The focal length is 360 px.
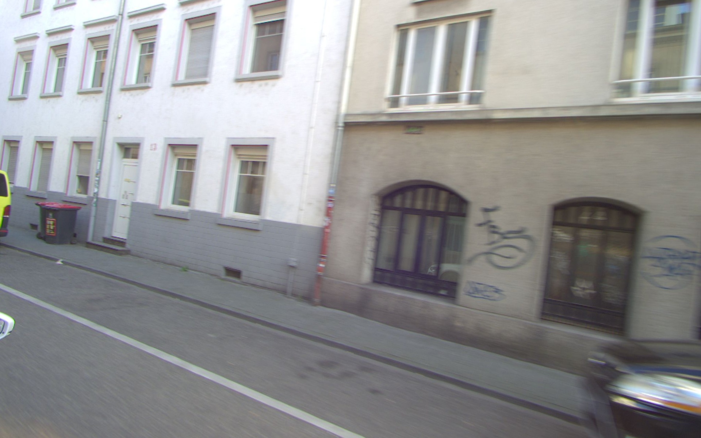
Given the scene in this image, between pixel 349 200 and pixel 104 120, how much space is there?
820 centimetres

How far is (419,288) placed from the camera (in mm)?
6440

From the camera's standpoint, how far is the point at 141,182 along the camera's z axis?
9535 millimetres

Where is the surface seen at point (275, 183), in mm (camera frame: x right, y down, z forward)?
(-1623, -929, 7591)

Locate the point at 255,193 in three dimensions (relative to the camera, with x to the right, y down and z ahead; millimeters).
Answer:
(-3294, -1161, 12287)

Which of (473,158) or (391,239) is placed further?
(391,239)

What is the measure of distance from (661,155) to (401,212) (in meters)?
3.75

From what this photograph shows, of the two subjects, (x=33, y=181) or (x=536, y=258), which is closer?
(x=536, y=258)

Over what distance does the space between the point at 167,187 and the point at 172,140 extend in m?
1.16

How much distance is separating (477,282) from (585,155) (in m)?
2.30

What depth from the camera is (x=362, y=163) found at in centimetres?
670

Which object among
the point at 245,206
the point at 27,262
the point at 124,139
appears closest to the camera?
the point at 27,262

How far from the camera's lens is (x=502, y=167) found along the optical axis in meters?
5.56

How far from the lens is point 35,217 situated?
1165cm

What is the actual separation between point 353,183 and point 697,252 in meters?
4.97

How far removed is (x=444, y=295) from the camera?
20.4ft

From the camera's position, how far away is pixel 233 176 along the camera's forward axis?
836 centimetres

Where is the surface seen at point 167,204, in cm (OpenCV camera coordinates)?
(-479, -62, 936)

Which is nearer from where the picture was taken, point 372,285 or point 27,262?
point 372,285

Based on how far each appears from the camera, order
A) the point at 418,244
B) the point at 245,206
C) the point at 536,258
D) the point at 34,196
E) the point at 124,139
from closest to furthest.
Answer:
1. the point at 536,258
2. the point at 418,244
3. the point at 124,139
4. the point at 34,196
5. the point at 245,206

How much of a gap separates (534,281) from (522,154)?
1.84 meters

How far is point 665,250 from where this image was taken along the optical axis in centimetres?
458

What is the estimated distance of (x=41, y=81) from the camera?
12097 mm
